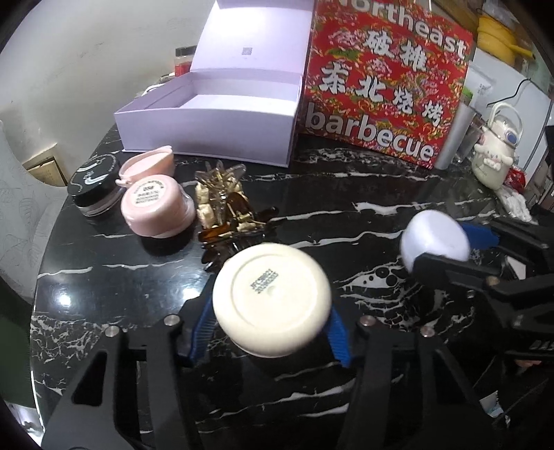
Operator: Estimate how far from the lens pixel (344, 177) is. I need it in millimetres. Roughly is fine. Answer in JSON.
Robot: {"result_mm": 220}
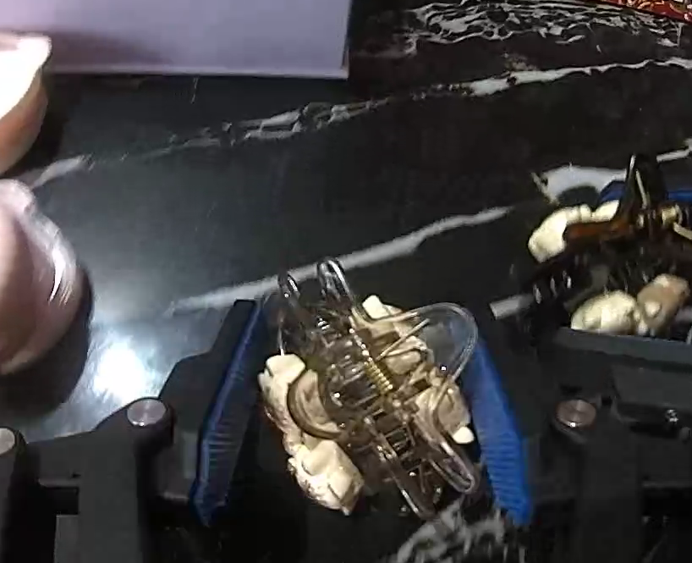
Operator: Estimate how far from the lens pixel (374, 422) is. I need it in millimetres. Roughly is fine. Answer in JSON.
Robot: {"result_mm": 106}
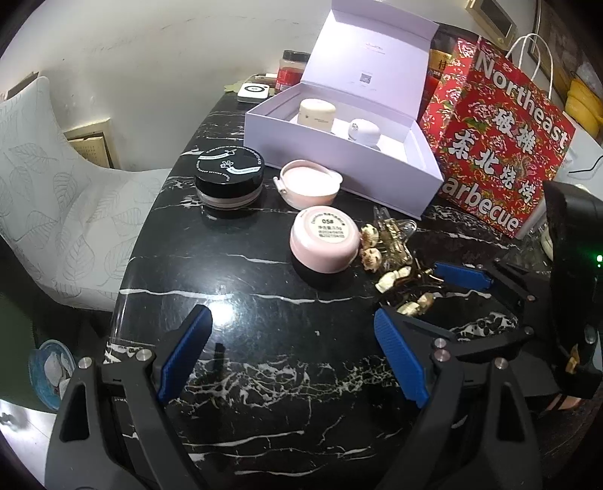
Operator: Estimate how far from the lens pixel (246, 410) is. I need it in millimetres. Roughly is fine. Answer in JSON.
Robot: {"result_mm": 108}
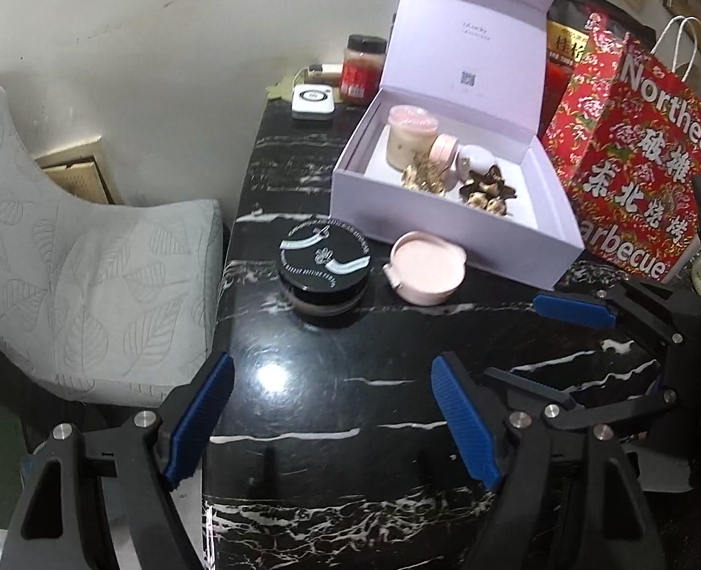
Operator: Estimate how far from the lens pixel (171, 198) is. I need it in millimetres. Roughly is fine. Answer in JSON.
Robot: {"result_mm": 692}
